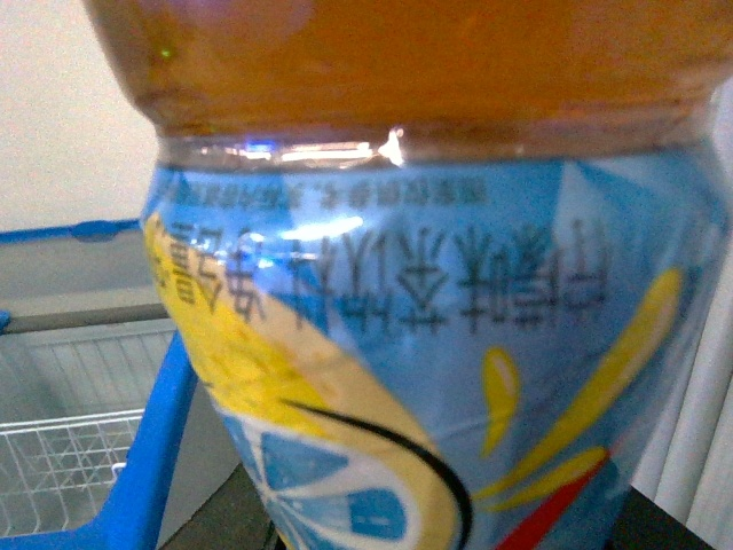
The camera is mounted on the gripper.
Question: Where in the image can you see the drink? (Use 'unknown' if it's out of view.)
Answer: <458, 287>

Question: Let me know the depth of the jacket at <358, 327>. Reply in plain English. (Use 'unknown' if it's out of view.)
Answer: unknown

